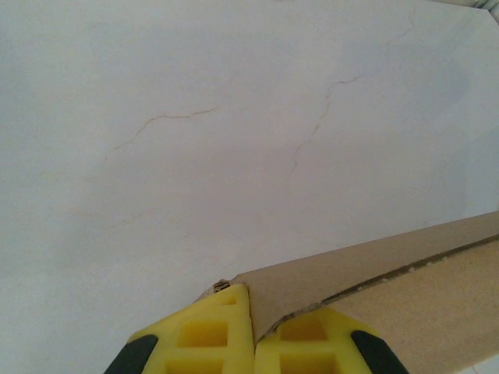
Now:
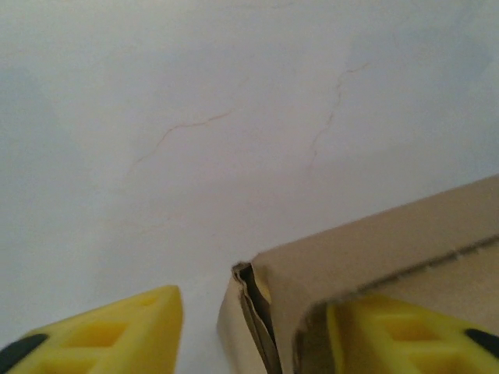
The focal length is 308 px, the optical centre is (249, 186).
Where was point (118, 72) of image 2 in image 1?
[101, 46]
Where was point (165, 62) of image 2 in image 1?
[154, 43]
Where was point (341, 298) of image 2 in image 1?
on the gripper
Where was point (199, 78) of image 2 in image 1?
[188, 66]
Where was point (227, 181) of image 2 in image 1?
[205, 182]
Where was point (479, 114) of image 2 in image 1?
[451, 144]
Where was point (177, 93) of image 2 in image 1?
[163, 79]
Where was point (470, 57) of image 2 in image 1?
[452, 85]
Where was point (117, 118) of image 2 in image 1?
[95, 98]
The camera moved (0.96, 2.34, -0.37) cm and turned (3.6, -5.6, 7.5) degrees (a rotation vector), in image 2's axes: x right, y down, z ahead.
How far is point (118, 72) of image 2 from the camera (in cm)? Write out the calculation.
Same point in image 1: (101, 46)
Lens distortion: small
With the camera's turn undone = (101, 46) rotated by (-3.6, 5.6, -7.5) degrees = (125, 91)
Disparity in y = 91 - 72 = 19 px
Pixels from centre = 91 - 186 = -95 px
Depth = (focal length · move down - pixels from centre · move ahead) / disparity = (308 · 2.34 - (-95) · (-0.37)) / 19 = (720.72 - 35.15) / 19 = 685.57 / 19 = 36.1 cm
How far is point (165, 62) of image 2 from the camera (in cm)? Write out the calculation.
Same point in image 1: (154, 43)
Lens distortion: small
With the camera's turn undone = (154, 43) rotated by (-3.6, 5.6, -7.5) degrees = (172, 80)
Disparity in y = 80 - 62 = 18 px
Pixels from centre = 80 - 186 = -106 px
Depth = (focal length · move down - pixels from centre · move ahead) / disparity = (308 · 2.34 - (-106) · (-0.37)) / 18 = (720.72 - 39.22) / 18 = 681.5 / 18 = 37.9 cm
